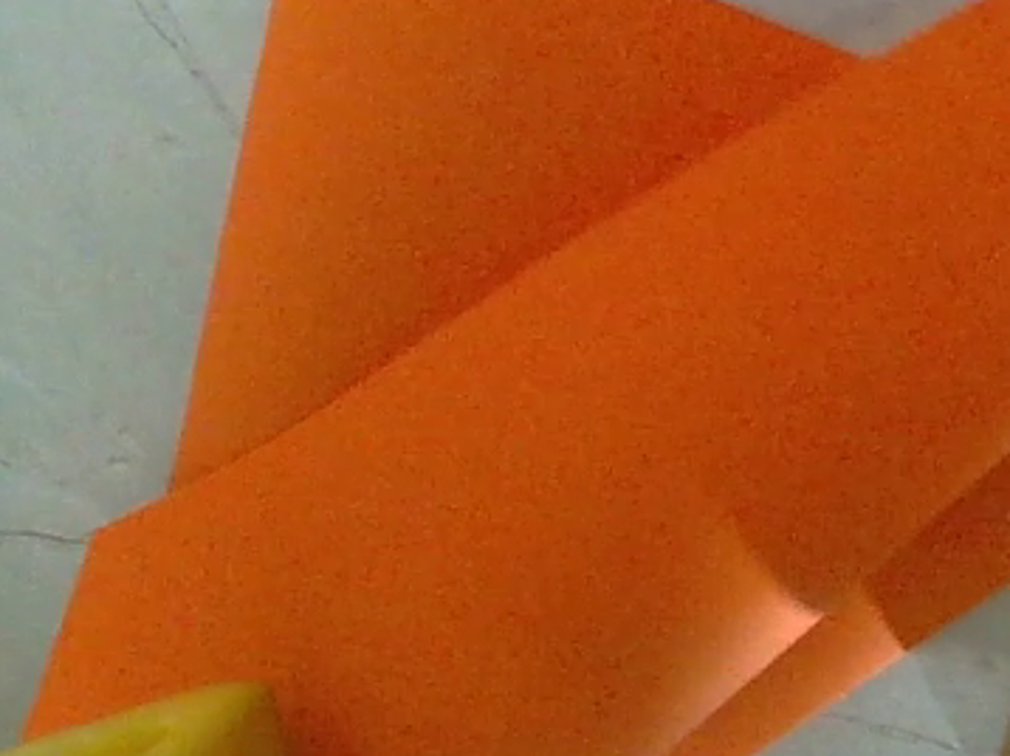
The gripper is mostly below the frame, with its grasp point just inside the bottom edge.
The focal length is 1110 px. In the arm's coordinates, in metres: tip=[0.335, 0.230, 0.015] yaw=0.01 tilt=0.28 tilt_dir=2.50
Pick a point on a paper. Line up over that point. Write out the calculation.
Paper: at (644, 331)
Spot straight below the gripper: (653, 740)
Offset right in the image ≈ 0.001 m
Offset up in the image ≈ 0.037 m
Image right, in the arm's axes = (cos(yaw), sin(yaw)) = (cos(0.01), sin(0.01)) = (1.000, 0.010)
Image up, in the arm's axes = (-sin(yaw), cos(yaw)) = (-0.010, 1.000)
Move = offset right × image right + offset up × image up = 0.001 × (1.000, 0.010) + 0.037 × (-0.010, 1.000) = (0.001, 0.037) m
Goal = tip + move = (0.335, 0.230) + (0.001, 0.037) = (0.336, 0.267) m
Length of the move = √(0.001² + 0.037²) = 0.037 m
Lined up already (within 0.02 m)? 0.037 ≥ 0.02, so no
